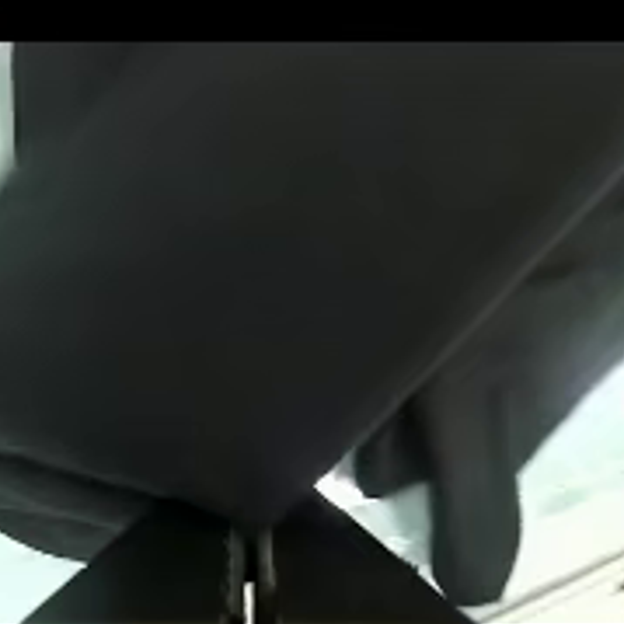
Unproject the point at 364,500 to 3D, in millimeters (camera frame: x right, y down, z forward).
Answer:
(26, 92, 409)

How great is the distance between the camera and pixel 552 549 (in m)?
0.527

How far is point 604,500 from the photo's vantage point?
0.554 meters

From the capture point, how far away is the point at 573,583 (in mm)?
552

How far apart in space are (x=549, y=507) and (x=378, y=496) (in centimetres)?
15.1

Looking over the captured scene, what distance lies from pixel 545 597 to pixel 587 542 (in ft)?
0.160

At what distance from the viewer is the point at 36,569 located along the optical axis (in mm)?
299

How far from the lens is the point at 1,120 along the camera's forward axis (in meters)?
0.261

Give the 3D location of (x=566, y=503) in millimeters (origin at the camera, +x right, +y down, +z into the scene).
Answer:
(157, 119, 525)

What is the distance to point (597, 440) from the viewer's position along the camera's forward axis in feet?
1.738

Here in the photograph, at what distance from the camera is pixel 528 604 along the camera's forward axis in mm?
521

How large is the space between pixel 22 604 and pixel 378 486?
17.9cm

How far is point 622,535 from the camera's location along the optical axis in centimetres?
58.0

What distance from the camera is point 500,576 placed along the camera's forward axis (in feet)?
1.536

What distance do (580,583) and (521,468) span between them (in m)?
0.138

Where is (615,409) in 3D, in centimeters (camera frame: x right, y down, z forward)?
(18.9, 6.1, 53.3)
